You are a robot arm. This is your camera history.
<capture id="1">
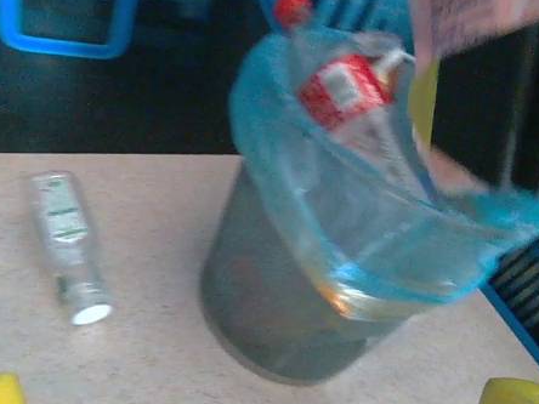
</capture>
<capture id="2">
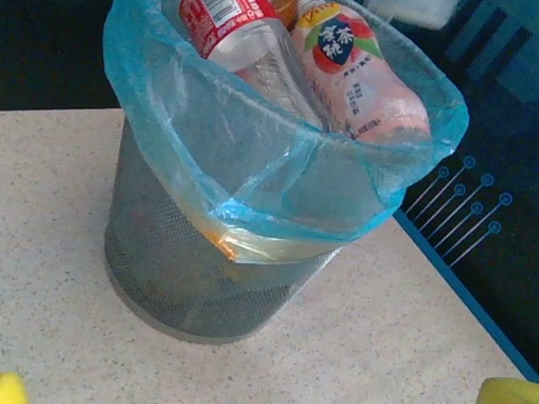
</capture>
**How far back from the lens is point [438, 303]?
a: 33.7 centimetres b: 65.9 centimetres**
b

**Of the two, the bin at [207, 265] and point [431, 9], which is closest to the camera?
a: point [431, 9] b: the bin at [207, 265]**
b

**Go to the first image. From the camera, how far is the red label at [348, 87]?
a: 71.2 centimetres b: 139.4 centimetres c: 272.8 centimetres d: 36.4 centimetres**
d

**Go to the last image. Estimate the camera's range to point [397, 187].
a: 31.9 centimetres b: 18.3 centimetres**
a

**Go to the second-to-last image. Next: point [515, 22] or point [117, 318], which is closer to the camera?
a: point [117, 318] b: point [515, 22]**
b

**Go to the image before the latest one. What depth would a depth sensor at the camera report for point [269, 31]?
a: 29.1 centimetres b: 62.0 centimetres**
b

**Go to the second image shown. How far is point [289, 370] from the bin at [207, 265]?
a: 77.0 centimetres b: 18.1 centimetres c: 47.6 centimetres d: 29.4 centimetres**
b

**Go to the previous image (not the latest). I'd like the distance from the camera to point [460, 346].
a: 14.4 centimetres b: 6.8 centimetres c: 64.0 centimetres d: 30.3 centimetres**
c

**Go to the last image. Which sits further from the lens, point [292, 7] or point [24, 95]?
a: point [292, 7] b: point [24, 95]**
b

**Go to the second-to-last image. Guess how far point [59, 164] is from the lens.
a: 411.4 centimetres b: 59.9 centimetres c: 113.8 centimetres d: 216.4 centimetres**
b

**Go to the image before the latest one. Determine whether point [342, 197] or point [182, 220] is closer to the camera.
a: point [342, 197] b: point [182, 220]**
a

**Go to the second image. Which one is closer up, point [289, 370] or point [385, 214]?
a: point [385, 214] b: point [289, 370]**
a

